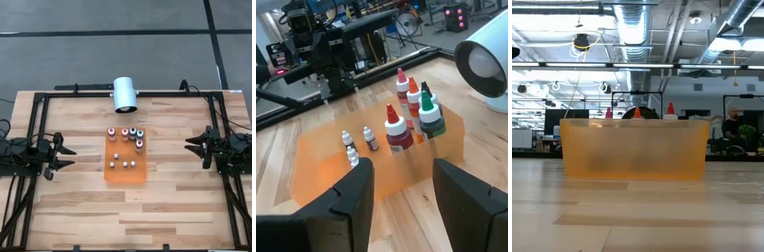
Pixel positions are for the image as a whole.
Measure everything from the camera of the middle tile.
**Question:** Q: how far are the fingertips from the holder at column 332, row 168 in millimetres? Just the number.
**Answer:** 341

